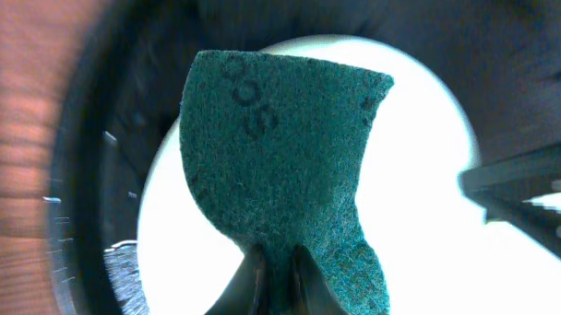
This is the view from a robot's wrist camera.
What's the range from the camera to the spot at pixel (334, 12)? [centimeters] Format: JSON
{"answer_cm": 16}
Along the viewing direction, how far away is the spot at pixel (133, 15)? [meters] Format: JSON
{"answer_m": 0.14}
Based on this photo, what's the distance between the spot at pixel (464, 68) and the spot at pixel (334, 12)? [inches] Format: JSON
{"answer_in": 4}
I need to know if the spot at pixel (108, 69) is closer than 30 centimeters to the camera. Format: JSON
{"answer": true}
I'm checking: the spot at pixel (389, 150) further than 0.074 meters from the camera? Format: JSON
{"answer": true}
